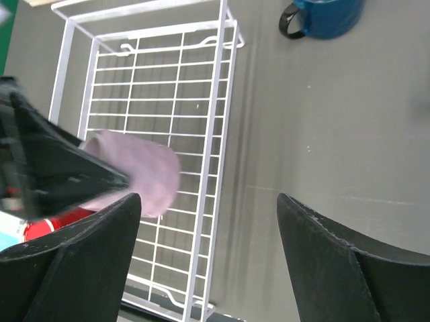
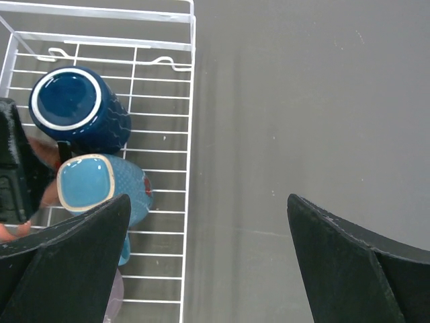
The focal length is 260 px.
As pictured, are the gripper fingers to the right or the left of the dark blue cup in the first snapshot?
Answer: Left
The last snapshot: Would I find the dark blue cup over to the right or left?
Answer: Left
